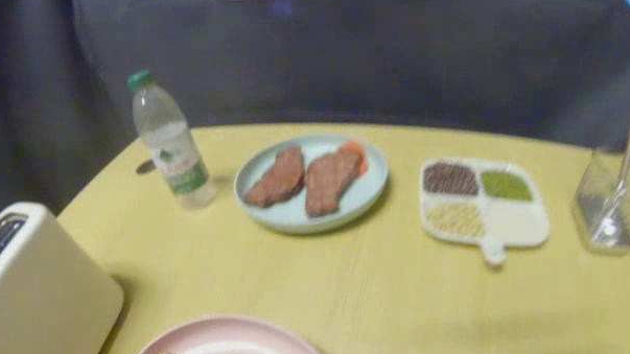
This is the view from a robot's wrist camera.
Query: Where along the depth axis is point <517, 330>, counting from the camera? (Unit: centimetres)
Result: approx. 25.5 cm
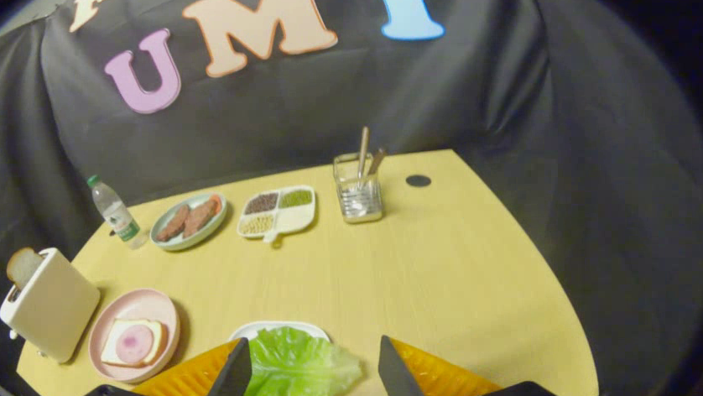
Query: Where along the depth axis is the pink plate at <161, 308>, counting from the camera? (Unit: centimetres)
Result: approx. 33.0 cm
